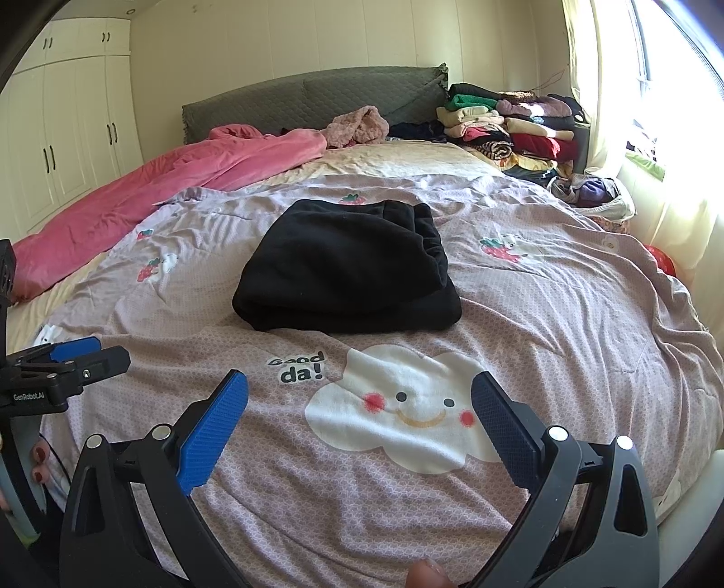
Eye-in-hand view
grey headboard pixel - [317, 100]
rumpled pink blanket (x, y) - [181, 181]
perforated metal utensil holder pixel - Not in view
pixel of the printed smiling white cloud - [407, 421]
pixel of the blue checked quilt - Not in this picture
